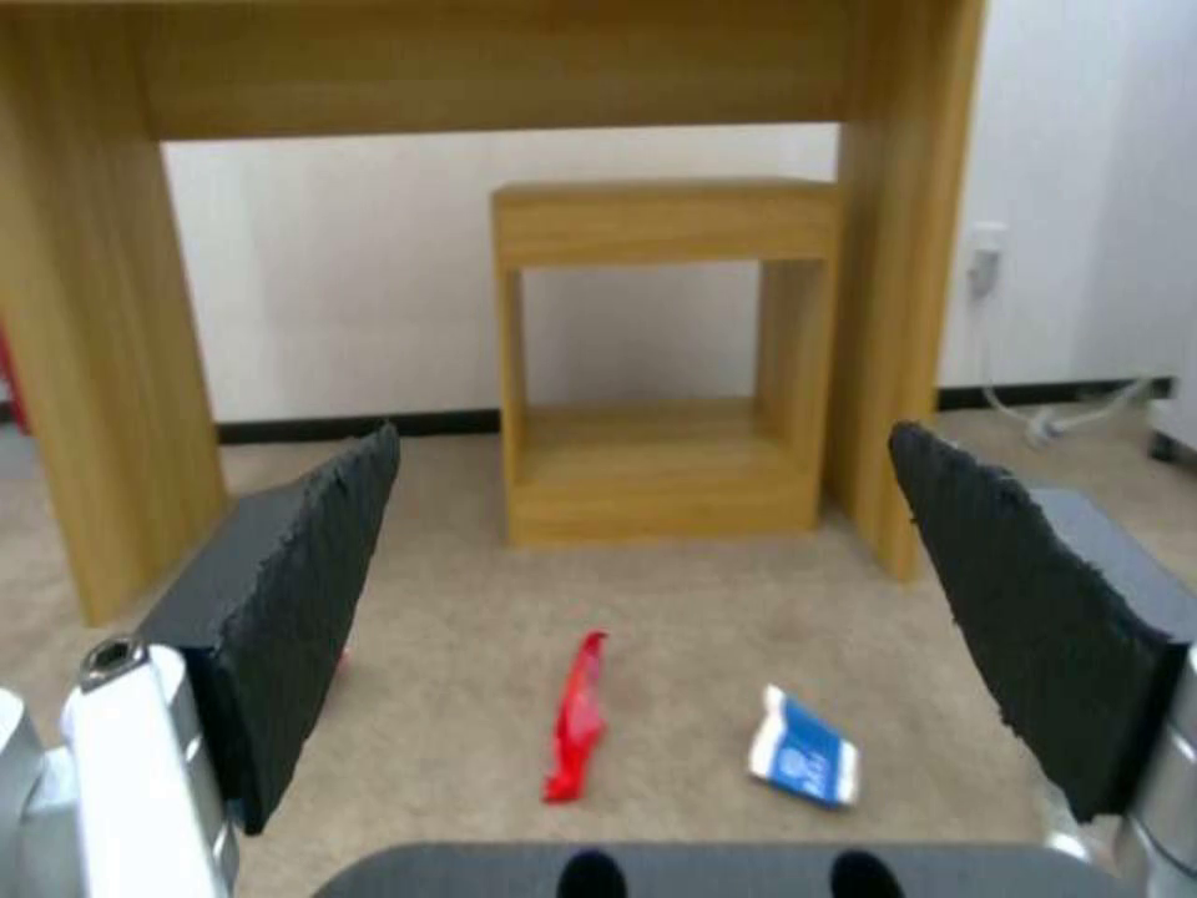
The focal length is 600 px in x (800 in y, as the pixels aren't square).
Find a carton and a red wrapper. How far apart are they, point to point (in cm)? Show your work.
Carton: at (803, 761), depth: about 66.9 cm
Red wrapper: at (574, 717), depth: about 73.2 cm
Offset across the image: about 26.2 cm
Depth offset = 73.2 - 66.9 = 6.3 cm
Total distance = sqrt(offset across the image^2 + depth offset^2) = sqrt(26.2^2 + 6.3^2) = 26.9 cm
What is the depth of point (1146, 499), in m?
1.186
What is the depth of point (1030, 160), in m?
1.441
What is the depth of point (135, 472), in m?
1.017
